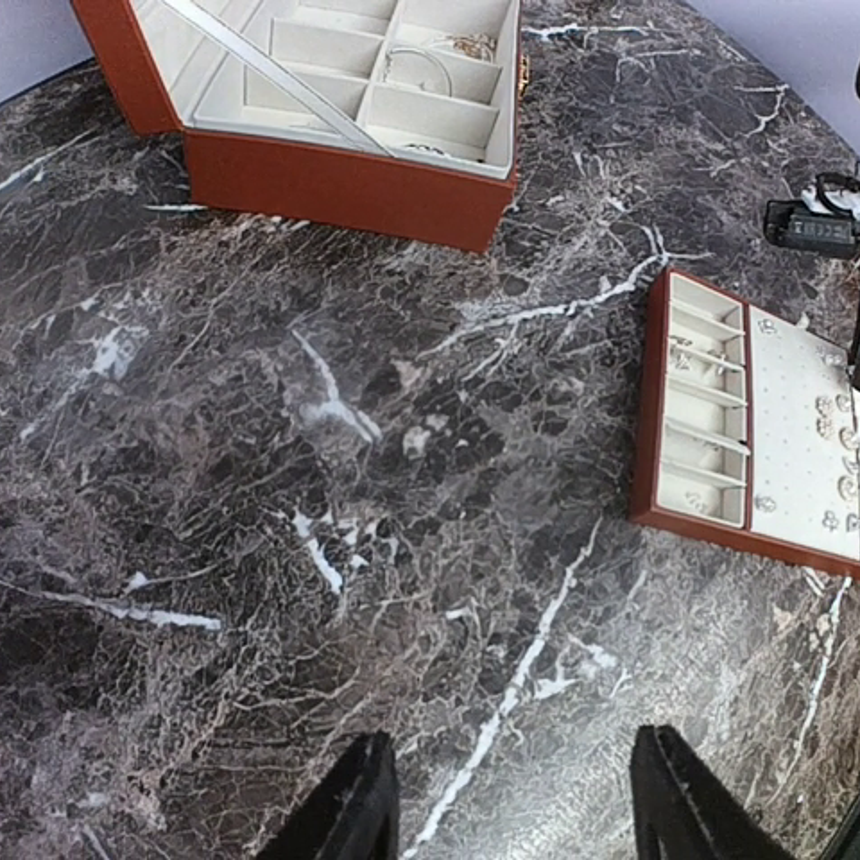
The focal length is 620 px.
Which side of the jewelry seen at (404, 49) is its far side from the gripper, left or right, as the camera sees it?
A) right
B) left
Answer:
B
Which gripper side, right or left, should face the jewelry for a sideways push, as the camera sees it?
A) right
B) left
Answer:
B
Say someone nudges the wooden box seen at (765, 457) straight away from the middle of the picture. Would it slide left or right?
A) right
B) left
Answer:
A
